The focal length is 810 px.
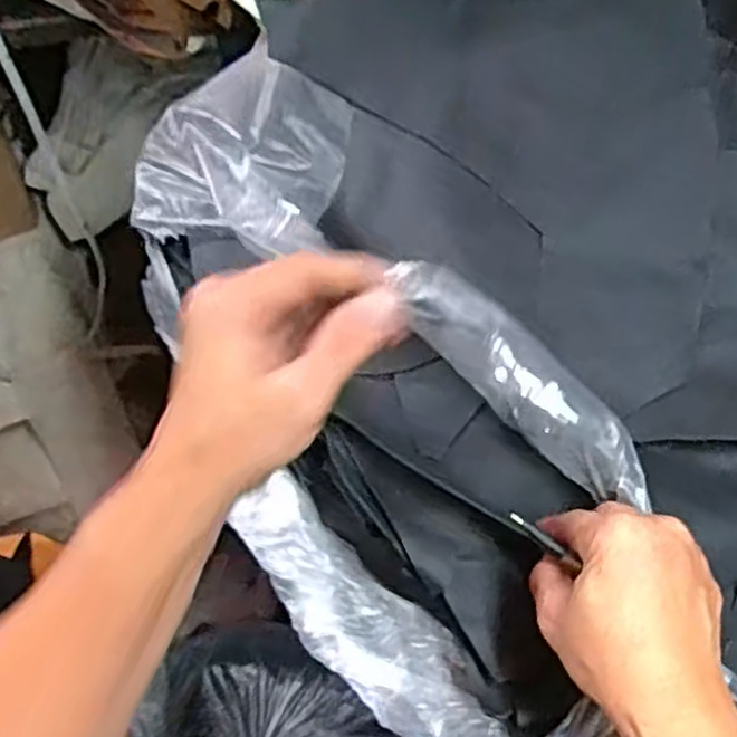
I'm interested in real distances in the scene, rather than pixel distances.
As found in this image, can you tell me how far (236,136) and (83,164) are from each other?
23.68 inches

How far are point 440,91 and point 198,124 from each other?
136 millimetres

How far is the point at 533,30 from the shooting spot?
18.90 inches

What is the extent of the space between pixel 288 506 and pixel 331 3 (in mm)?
281

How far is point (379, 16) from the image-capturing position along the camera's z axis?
20.09 inches

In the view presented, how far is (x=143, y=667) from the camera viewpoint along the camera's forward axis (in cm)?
34.5

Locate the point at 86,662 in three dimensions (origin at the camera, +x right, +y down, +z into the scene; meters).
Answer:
(-0.105, 0.115, 0.325)

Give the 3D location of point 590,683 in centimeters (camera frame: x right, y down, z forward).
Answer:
(8.5, 12.2, 28.9)

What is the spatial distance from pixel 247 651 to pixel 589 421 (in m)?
0.79

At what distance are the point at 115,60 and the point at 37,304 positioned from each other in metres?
0.28

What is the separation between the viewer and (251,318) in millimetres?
329

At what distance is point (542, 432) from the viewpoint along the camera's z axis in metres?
0.34

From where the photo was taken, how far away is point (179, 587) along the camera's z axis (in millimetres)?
344

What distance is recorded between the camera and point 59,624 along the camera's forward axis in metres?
0.32

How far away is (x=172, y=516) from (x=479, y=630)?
0.503ft

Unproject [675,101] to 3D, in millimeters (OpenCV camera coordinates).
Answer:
(169, -141, 455)

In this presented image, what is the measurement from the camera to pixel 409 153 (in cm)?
49.5

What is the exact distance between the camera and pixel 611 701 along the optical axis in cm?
27.9
